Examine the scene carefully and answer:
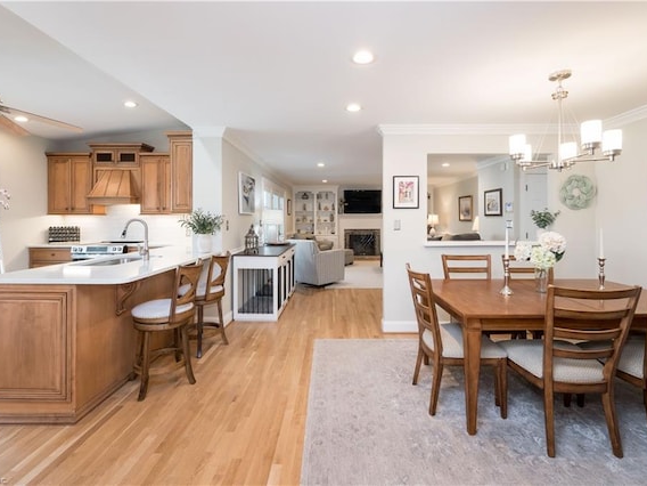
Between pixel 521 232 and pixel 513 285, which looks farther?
pixel 521 232

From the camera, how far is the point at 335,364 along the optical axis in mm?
3082

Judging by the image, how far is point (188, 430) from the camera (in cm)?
212

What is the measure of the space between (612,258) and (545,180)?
2341 mm

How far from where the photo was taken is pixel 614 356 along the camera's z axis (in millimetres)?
1785

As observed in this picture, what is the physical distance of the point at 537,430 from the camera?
206 centimetres

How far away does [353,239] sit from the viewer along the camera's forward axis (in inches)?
443

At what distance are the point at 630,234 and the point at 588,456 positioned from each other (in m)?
2.76

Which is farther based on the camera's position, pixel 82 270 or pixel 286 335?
pixel 286 335

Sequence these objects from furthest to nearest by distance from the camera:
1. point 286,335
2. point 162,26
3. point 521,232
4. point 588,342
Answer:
point 521,232
point 286,335
point 588,342
point 162,26

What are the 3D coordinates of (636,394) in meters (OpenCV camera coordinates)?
(2.26, 1.09, 2.45)

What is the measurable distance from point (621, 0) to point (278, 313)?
419cm

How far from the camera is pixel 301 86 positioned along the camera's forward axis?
2.76 meters

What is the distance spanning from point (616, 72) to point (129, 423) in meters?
4.11

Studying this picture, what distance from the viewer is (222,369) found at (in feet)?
9.91

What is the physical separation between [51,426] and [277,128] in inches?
129

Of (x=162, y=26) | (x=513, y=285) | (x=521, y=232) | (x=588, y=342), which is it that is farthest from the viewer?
(x=521, y=232)

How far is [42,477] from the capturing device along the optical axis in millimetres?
1728

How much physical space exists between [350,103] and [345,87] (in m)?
0.38

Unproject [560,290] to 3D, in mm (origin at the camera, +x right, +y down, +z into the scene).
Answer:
(1199, 238, 1724)

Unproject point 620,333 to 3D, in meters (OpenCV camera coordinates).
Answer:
(1.53, 0.47, 1.75)

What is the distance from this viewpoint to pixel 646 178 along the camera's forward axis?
11.0 feet
